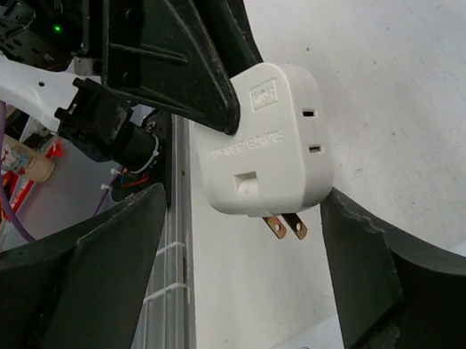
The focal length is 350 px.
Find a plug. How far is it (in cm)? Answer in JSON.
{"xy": [269, 170], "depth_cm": 13.0}
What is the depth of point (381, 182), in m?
0.296
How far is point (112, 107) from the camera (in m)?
0.443
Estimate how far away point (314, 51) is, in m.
0.436
